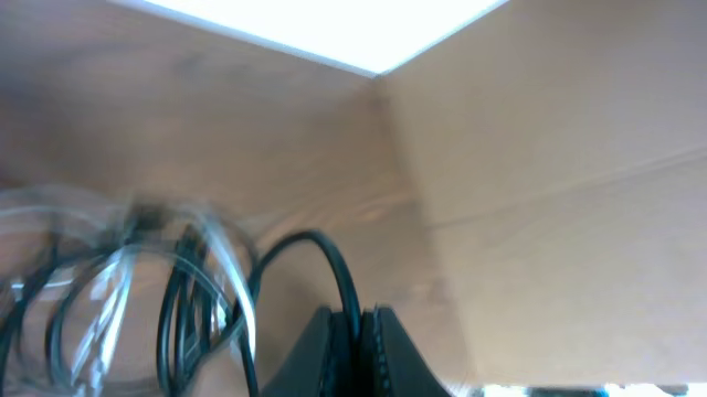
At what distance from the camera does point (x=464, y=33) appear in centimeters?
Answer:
Maybe 79.0 centimetres.
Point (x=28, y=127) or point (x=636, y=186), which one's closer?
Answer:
Going with point (x=28, y=127).
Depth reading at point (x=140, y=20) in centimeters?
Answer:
Depth: 44.0 centimetres.
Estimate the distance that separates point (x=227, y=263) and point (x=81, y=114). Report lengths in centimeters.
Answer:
My estimate is 22.0 centimetres.
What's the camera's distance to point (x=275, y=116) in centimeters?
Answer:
58.2 centimetres.
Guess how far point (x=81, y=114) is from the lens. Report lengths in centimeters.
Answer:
It's about 36.0 centimetres away.
